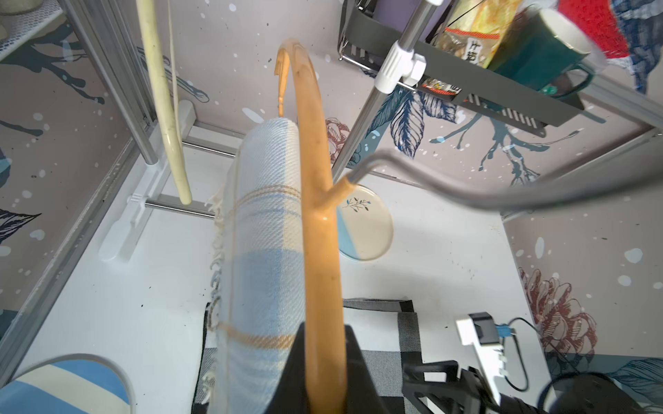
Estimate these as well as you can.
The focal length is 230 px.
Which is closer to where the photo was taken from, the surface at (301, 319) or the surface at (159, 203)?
surface at (301, 319)
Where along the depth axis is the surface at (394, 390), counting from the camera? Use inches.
19.0
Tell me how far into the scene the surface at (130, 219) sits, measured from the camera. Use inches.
17.0
